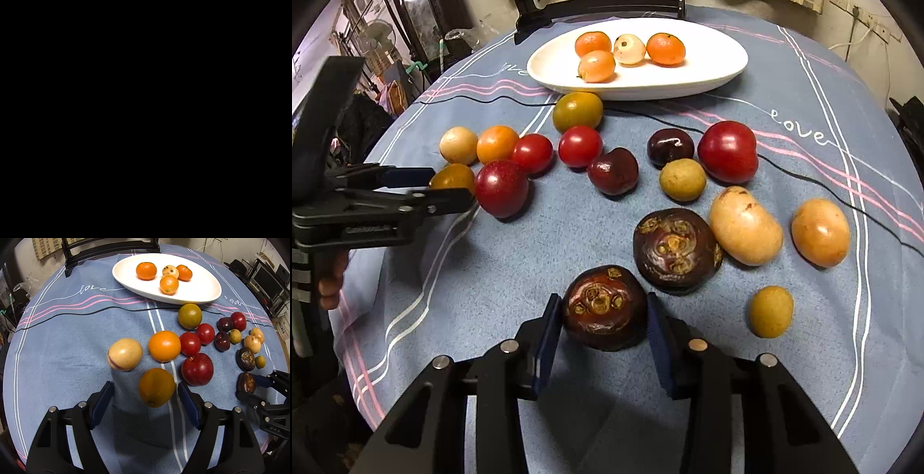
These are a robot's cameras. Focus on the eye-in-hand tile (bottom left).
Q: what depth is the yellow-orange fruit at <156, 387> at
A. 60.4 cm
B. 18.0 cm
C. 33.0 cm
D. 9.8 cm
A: D
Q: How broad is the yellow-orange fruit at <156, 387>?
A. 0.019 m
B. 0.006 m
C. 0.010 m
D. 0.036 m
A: D
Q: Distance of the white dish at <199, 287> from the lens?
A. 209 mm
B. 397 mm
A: A
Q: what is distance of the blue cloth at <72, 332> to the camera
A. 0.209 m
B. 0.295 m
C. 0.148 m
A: C
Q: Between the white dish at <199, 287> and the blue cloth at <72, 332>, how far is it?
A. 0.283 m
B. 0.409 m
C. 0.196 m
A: A
